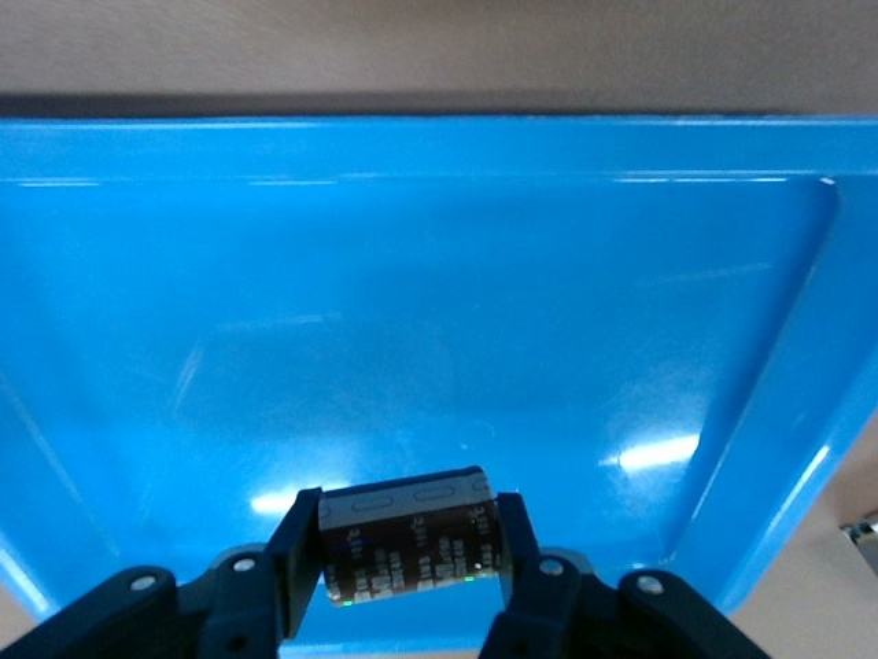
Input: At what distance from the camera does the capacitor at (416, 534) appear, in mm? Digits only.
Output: 137
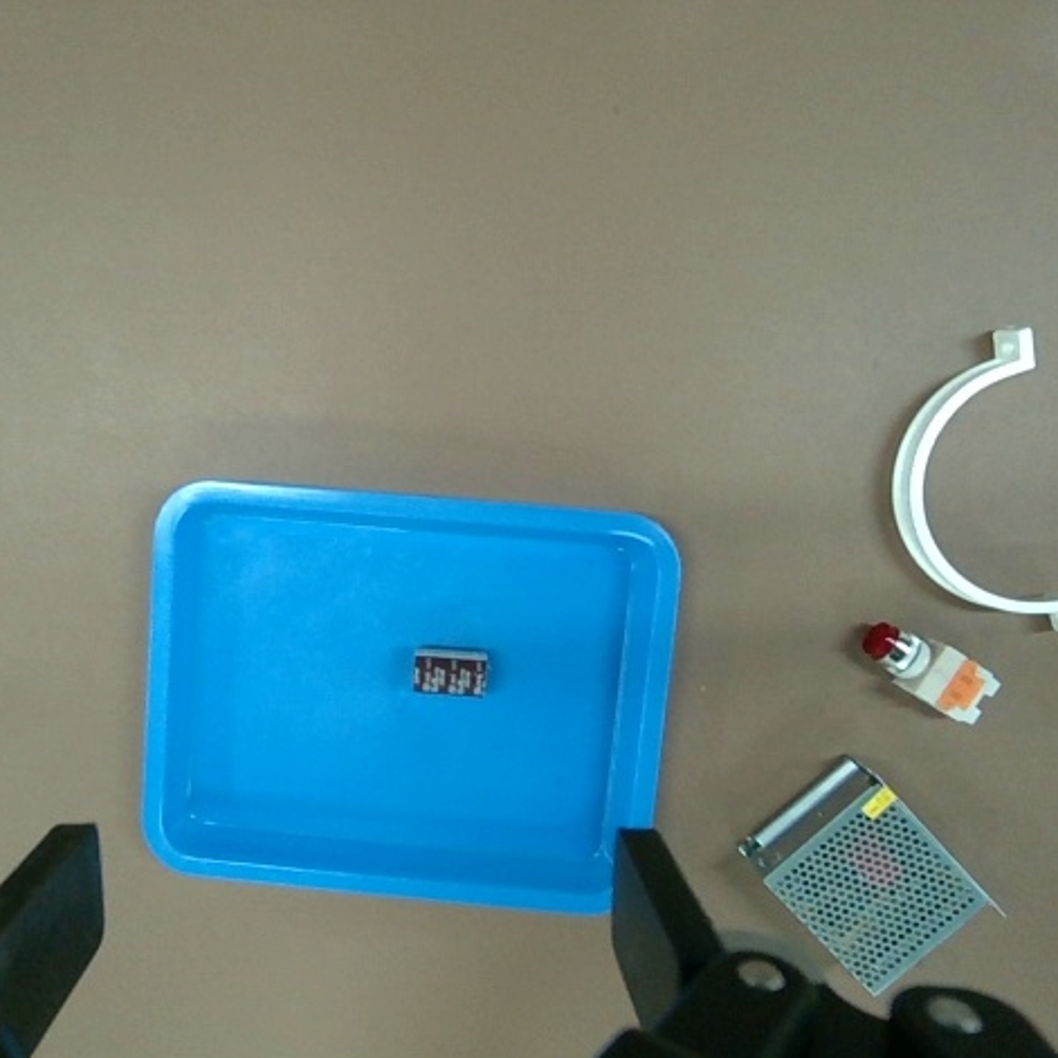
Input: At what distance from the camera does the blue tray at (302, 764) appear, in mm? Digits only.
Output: 597
